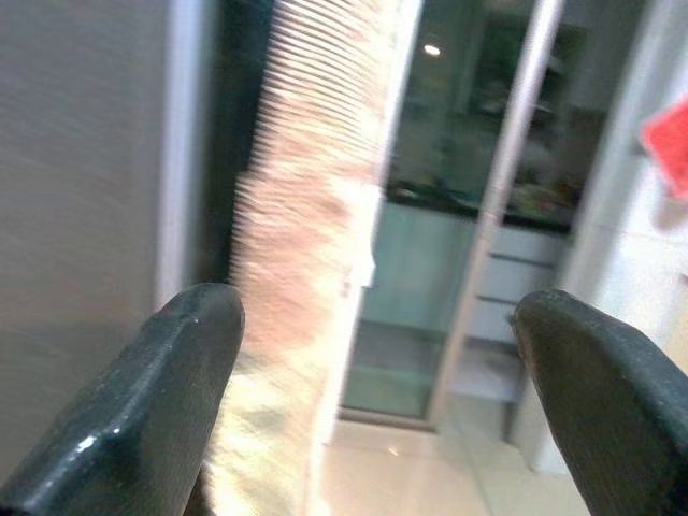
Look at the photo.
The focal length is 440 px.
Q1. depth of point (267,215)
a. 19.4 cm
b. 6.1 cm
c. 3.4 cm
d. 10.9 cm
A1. d

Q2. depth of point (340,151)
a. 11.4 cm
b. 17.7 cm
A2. a

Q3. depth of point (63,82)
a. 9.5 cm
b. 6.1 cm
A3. a

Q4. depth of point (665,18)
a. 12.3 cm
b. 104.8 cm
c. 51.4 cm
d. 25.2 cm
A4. b

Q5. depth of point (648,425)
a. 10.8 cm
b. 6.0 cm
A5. b

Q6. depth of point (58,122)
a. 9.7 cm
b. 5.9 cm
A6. a

